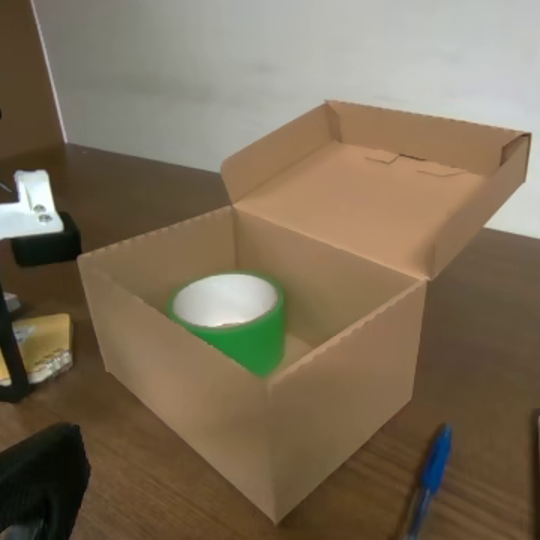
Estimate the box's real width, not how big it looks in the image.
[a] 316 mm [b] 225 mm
a
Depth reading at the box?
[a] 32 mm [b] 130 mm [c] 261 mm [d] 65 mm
c
